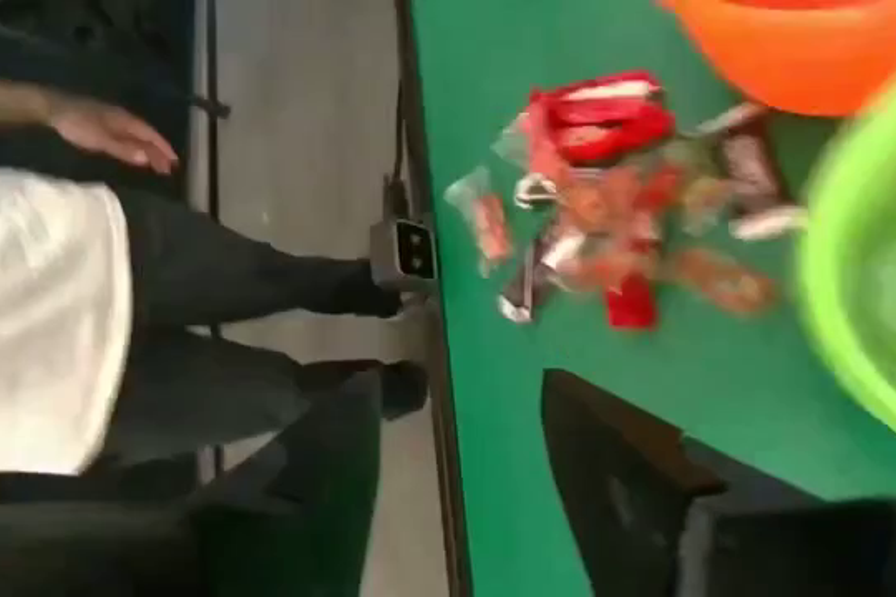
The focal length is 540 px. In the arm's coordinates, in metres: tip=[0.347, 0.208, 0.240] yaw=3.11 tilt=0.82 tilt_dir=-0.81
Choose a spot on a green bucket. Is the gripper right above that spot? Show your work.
Green bucket: pixel (891, 282)
Where the gripper would land: (702, 397)
Error right in the image ≈ 0.087 m
Error up in the image ≈ 0.055 m
Image right, in the arm's axes = (cos(yaw), sin(yaw)) = (cos(3.11), sin(3.11)) = (-1.000, 0.032)
Image up, in the arm's axes = (-sin(yaw), cos(yaw)) = (-0.032, -1.000)
Move = error right × image right + error up × image up = 0.087 × (-1.000, 0.032) + 0.055 × (-0.032, -1.000) = (-0.089, -0.052) m
Target = tip + move = (0.347, 0.208) + (-0.089, -0.052) = (0.258, 0.156) m
Distance to move = √((-0.089)² + (-0.052)²) = 0.103 m
Lined up (within 0.02 m)? 0.103 ≥ 0.02, so no
